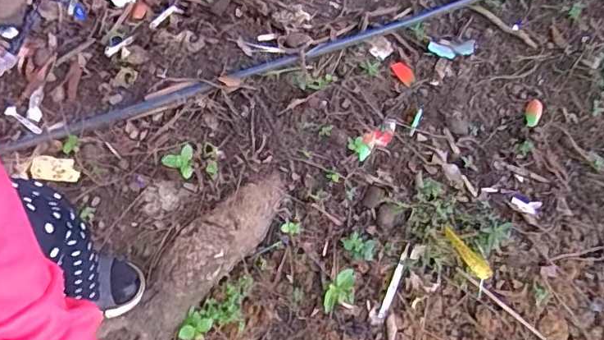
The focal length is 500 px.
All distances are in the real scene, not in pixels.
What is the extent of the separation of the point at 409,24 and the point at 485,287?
0.582 metres

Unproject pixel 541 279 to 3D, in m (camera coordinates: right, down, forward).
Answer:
(0.430, 0.196, 0.912)

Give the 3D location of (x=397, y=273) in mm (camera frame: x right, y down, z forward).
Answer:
(169, 184, 897)

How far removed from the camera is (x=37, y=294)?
327 mm

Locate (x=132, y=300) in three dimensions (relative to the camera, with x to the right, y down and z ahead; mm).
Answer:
(-269, 205, 798)

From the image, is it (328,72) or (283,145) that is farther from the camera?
(328,72)

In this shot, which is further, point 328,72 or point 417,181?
point 328,72

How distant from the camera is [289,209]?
2.991 ft

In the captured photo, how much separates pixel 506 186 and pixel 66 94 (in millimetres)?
921

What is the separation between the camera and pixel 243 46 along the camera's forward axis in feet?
3.564

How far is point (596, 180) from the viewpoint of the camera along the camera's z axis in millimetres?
993

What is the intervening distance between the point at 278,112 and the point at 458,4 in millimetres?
509

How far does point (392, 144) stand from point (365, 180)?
4.26 inches

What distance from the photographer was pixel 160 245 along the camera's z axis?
0.864 meters

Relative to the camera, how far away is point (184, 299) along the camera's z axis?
2.753ft

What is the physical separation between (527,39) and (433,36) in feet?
0.717

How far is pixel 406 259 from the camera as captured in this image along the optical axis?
2.953ft

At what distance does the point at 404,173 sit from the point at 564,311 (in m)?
0.367

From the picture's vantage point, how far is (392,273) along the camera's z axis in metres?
0.903

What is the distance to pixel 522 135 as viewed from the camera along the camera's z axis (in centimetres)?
103.8
